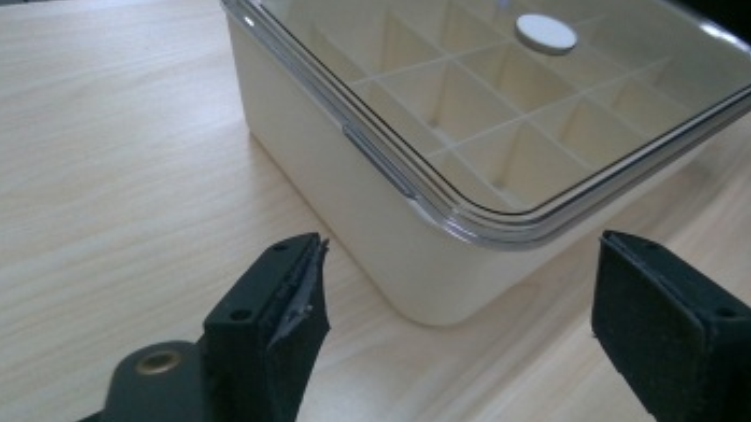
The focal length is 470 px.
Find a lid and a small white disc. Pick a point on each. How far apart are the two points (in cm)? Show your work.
Lid: pixel (511, 119), depth ≈ 26.6 cm
Small white disc: pixel (543, 33), depth ≈ 25.7 cm
Gap across the image ≈ 4.9 cm
Depth gap = 26.6 − 25.7 = 0.9 cm
Total distance = √(gap across the image² + depth gap²) = √(4.9² + 0.9²) = 5.0 cm
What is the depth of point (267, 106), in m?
0.235
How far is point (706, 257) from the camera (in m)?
0.289
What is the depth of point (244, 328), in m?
0.067
